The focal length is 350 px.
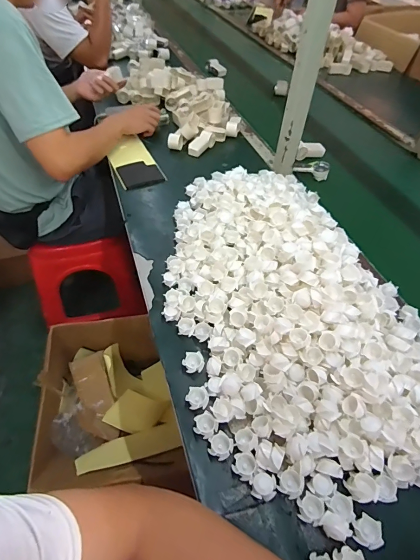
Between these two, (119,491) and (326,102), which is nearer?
(119,491)

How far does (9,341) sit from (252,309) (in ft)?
3.959

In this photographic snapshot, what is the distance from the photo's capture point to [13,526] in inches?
9.21

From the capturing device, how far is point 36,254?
106.3 centimetres

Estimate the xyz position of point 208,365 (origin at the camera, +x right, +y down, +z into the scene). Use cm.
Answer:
(-0.3, 12.8, 51.7)

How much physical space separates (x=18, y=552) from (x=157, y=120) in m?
1.037

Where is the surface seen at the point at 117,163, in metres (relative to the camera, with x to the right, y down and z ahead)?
(-0.247, -0.307, 0.919)

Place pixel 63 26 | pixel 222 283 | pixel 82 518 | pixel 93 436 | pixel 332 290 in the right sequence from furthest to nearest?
pixel 63 26 → pixel 93 436 → pixel 222 283 → pixel 332 290 → pixel 82 518

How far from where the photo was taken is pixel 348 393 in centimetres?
46.0

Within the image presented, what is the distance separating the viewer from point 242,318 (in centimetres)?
53.7

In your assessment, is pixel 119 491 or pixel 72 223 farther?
pixel 72 223

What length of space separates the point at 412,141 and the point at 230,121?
0.514m

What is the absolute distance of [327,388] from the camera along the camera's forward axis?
47.3 cm

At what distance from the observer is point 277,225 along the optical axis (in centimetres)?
62.3

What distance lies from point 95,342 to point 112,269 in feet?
0.987

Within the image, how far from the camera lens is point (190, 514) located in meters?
0.362

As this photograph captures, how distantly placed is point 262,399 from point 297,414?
0.160ft

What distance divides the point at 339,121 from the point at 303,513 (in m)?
1.084

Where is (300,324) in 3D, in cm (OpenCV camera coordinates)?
(12.8, 6.3, 49.7)

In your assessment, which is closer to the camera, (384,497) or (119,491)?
(119,491)

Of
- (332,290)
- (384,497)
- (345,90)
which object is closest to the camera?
(384,497)

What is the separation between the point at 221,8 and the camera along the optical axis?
7.270ft

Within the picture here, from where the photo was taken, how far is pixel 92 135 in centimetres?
84.9
